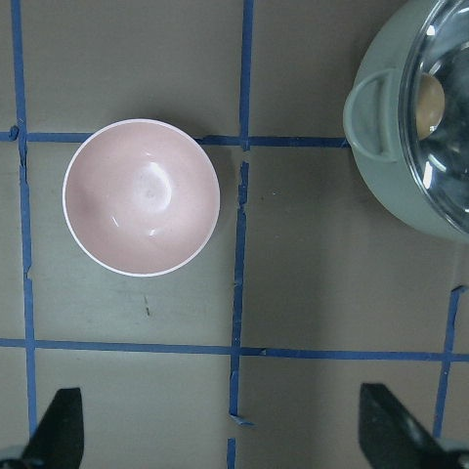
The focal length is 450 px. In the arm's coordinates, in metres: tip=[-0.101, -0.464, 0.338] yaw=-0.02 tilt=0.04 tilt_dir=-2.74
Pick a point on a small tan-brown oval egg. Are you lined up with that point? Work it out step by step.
Small tan-brown oval egg: pixel (430, 103)
Spot straight below the gripper: (206, 248)
Offset right in the image ≈ 0.196 m
Offset up in the image ≈ 0.137 m
Image right, in the arm's axes = (cos(yaw), sin(yaw)) = (cos(-0.02), sin(-0.02)) = (1.000, -0.020)
Image up, in the arm's axes = (-sin(yaw), cos(yaw)) = (0.020, 1.000)
Move = offset right × image right + offset up × image up = 0.196 × (1.000, -0.020) + 0.137 × (0.020, 1.000) = (0.199, 0.133) m
Target = tip + move = (-0.101, -0.464) + (0.199, 0.133) = (0.098, -0.331) m
Distance to move = √(0.199² + 0.133²) = 0.239 m
Lined up (within 0.02 m)? 0.239 ≥ 0.02, so no
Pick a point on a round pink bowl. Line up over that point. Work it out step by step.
Round pink bowl: pixel (142, 185)
Spot straight below the gripper: (206, 248)
Offset right in the image ≈ -0.067 m
Offset up in the image ≈ 0.072 m
Image right, in the arm's axes = (cos(yaw), sin(yaw)) = (cos(-0.02), sin(-0.02)) = (1.000, -0.020)
Image up, in the arm's axes = (-sin(yaw), cos(yaw)) = (0.020, 1.000)
Move = offset right × image right + offset up × image up = -0.067 × (1.000, -0.020) + 0.072 × (0.020, 1.000) = (-0.066, 0.073) m
Target = tip + move = (-0.101, -0.464) + (-0.066, 0.073) = (-0.167, -0.391) m
Distance to move = √((-0.066)² + 0.073²) = 0.098 m
Already lined up (within 0.02 m)? 0.098 ≥ 0.02, so no
